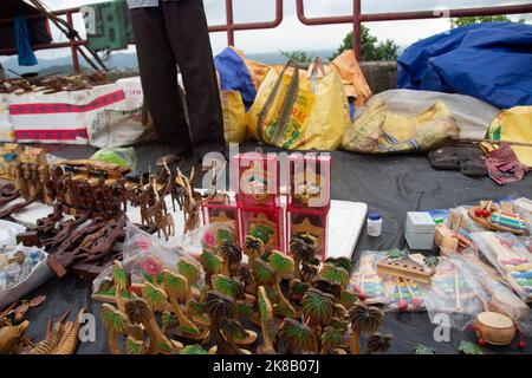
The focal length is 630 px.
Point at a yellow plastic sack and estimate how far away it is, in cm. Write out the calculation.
Pixel: (401, 130)
Endpoints: (344, 135), (458, 126)
Size in the image = √((458 - 344)² + (135 - 126)²) = 114 px
Actual size ≈ 57.3 cm
Depth = focal length · actual size / size in the image = 630 · 57.3 / 114 = 316.7 cm
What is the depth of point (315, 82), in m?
3.355
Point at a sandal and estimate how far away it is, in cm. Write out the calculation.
Pixel: (445, 158)
Endpoints: (428, 156), (459, 160)
Size in the image = √((459 - 428)² + (160 - 156)²) = 31 px
Actual size ≈ 14.4 cm
Depth = focal length · actual size / size in the image = 630 · 14.4 / 31 = 292.6 cm
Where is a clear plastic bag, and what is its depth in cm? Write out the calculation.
Pixel: (143, 259)
Endpoints: (93, 281), (182, 249)
Size in the image = √((182 - 93)² + (281 - 249)²) = 95 px
Actual size ≈ 28.1 cm
Depth = focal length · actual size / size in the image = 630 · 28.1 / 95 = 186.3 cm
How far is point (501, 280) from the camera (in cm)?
188.6
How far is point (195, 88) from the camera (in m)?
2.981
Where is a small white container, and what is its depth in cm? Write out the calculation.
Pixel: (420, 230)
Endpoints: (417, 212), (422, 249)
Size in the image = √((422 - 417)² + (249 - 212)²) = 37 px
Actual size ≈ 12.7 cm
Depth = focal length · actual size / size in the image = 630 · 12.7 / 37 = 216.2 cm
